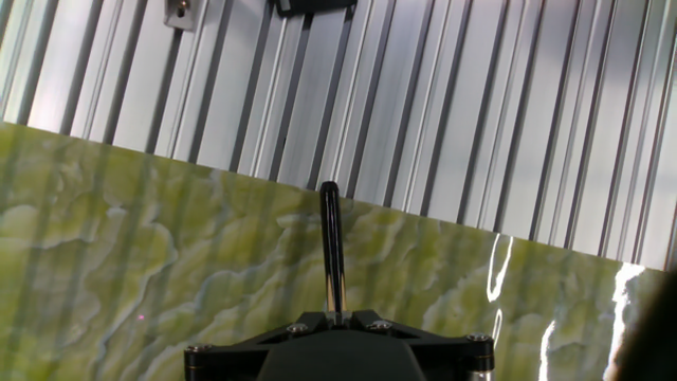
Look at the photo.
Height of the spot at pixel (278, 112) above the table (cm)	0.0
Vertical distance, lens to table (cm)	48.5
